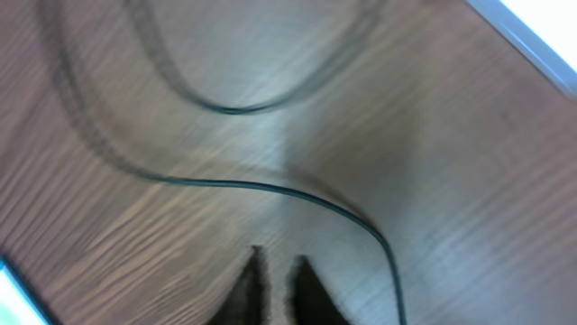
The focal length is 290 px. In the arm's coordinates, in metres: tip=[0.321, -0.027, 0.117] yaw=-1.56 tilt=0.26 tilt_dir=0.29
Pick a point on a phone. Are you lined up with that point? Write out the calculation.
Phone: pixel (22, 311)
Spot straight below the gripper: (299, 178)
Error right in the picture ≈ -0.240 m
Error up in the picture ≈ -0.124 m
Picture right, in the arm's axes = (cos(yaw), sin(yaw)) = (cos(-1.56), sin(-1.56)) = (0.011, -1.000)
Picture up, in the arm's axes = (-sin(yaw), cos(yaw)) = (1.000, 0.011)
Move = error right · picture right + error up · picture up = -0.240 · (0.011, -1.000) + (-0.124) · (1.000, 0.011) = (-0.127, 0.239) m
New position = tip + move = (0.321, -0.027) + (-0.127, 0.239) = (0.194, 0.212) m
Length of the move = √((-0.127)² + 0.239²) = 0.271 m
Lined up (within 0.02 m)? 0.271 ≥ 0.02, so no
